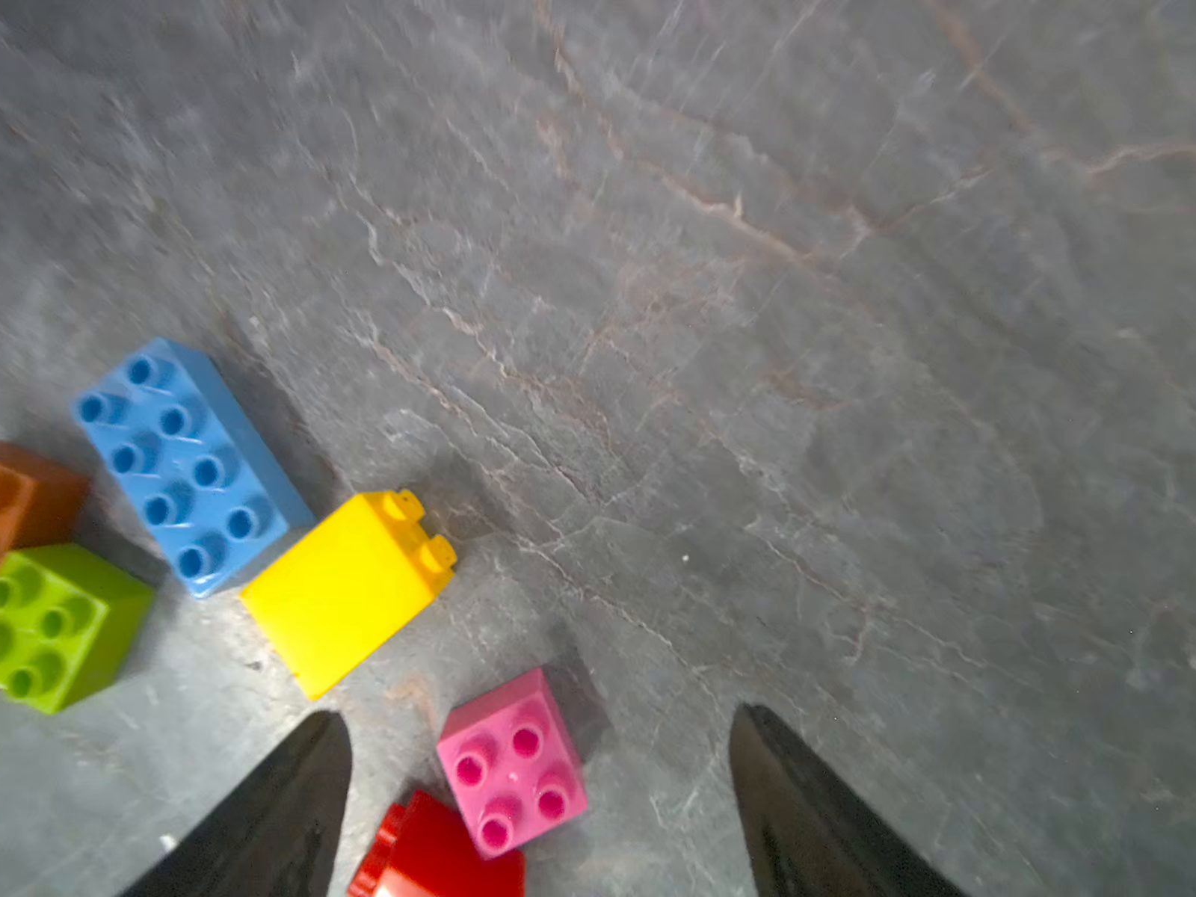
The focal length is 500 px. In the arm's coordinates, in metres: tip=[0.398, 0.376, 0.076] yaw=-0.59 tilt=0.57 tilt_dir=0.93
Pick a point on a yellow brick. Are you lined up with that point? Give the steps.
Yellow brick: pixel (345, 589)
Spot straight below the gripper: (536, 644)
Offset right in the image ≈ -0.048 m
Offset up in the image ≈ 0.021 m
Image right, in the arm's axes = (cos(yaw), sin(yaw)) = (cos(-0.59), sin(-0.59)) = (0.831, -0.556)
Image up, in the arm's axes = (-sin(yaw), cos(yaw)) = (0.556, 0.831)
Move = offset right × image right + offset up × image up = -0.048 × (0.831, -0.556) + 0.021 × (0.556, 0.831) = (-0.028, 0.044) m
New position = tip + move = (0.398, 0.376) + (-0.028, 0.044) = (0.370, 0.420) m
Length of the move = √((-0.028)² + 0.044²) = 0.052 m
Lined up (within 0.02 m)? 0.052 ≥ 0.02, so no
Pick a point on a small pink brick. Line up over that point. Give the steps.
Small pink brick: pixel (512, 765)
Spot straight below the gripper: (536, 644)
Offset right in the image ≈ -0.006 m
Offset up in the image ≈ -0.025 m
Image right, in the arm's axes = (cos(yaw), sin(yaw)) = (cos(-0.59), sin(-0.59)) = (0.831, -0.556)
Image up, in the arm's axes = (-sin(yaw), cos(yaw)) = (0.556, 0.831)
Move = offset right × image right + offset up × image up = -0.006 × (0.831, -0.556) + (-0.025) × (0.556, 0.831) = (-0.019, -0.017) m
New position = tip + move = (0.398, 0.376) + (-0.019, -0.017) = (0.379, 0.359) m
Length of the move = √((-0.019)² + (-0.017)²) = 0.025 m
Lined up before moving (within 0.02 m)? 0.025 ≥ 0.02, so no
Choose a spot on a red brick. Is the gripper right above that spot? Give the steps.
Red brick: pixel (440, 854)
Spot straight below the gripper: (536, 644)
Offset right in the image ≈ -0.025 m
Offset up in the image ≈ -0.047 m
Image right, in the arm's axes = (cos(yaw), sin(yaw)) = (cos(-0.59), sin(-0.59)) = (0.831, -0.556)
Image up, in the arm's axes = (-sin(yaw), cos(yaw)) = (0.556, 0.831)
Move = offset right × image right + offset up × image up = -0.025 × (0.831, -0.556) + (-0.047) × (0.556, 0.831) = (-0.047, -0.025) m
New position = tip + move = (0.398, 0.376) + (-0.047, -0.025) = (0.351, 0.351) m
Length of the move = √((-0.047)² + (-0.025)²) = 0.053 m
Lined up (within 0.02 m)? 0.053 ≥ 0.02, so no
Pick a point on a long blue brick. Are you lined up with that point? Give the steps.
Long blue brick: pixel (186, 466)
Spot straight below the gripper: (536, 644)
Offset right in the image ≈ -0.097 m
Offset up in the image ≈ 0.050 m
Image right, in the arm's axes = (cos(yaw), sin(yaw)) = (cos(-0.59), sin(-0.59)) = (0.831, -0.556)
Image up, in the arm's axes = (-sin(yaw), cos(yaw)) = (0.556, 0.831)
Move = offset right × image right + offset up × image up = -0.097 × (0.831, -0.556) + 0.050 × (0.556, 0.831) = (-0.053, 0.095) m
New position = tip + move = (0.398, 0.376) + (-0.053, 0.095) = (0.345, 0.471) m
Length of the move = √((-0.053)² + 0.095²) = 0.109 m
Lined up (within 0.02 m)? 0.109 ≥ 0.02, so no
